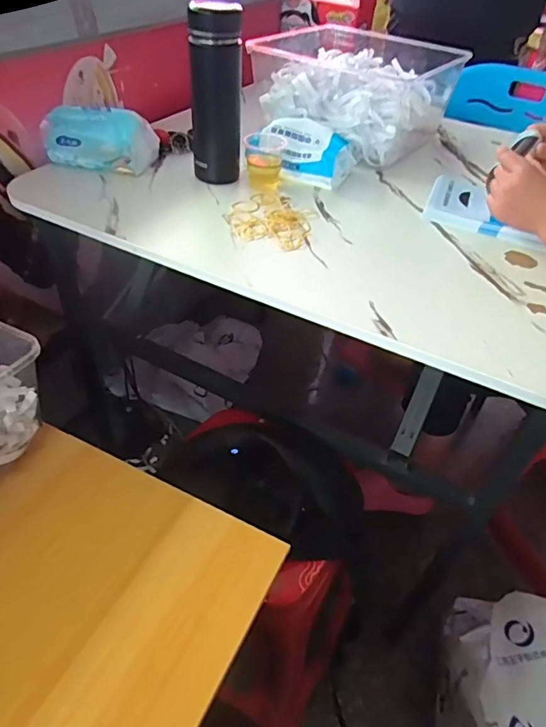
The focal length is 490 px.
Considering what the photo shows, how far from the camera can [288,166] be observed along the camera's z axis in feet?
2.50

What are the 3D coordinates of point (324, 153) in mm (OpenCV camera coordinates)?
(79, -319, 740)

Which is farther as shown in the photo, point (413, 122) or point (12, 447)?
point (413, 122)

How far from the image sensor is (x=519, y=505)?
128.6 cm

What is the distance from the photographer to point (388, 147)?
798mm

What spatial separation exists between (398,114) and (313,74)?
0.543 feet

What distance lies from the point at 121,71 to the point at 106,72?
0.04m

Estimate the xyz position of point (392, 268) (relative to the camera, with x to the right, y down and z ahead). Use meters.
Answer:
(0.148, -0.117, 0.601)

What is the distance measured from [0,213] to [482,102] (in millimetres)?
1107

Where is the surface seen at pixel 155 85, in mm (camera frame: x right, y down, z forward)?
(-223, -530, 934)

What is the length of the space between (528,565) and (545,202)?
80.4 centimetres

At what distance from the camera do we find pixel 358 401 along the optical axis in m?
1.19

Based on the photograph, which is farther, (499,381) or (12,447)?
(12,447)

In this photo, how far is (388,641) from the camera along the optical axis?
94.2 centimetres

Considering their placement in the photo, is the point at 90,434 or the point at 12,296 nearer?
the point at 12,296

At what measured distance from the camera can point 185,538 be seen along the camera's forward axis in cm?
50.5

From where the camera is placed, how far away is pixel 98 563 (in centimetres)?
48.7

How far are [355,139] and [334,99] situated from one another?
0.319 feet

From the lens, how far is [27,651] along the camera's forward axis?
42.8cm

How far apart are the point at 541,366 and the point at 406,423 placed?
0.21 meters

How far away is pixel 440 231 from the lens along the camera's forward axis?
673 millimetres

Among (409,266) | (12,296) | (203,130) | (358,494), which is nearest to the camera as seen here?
(409,266)

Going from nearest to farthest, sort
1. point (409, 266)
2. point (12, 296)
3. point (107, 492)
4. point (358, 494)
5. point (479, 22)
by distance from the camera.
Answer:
point (107, 492)
point (409, 266)
point (12, 296)
point (358, 494)
point (479, 22)
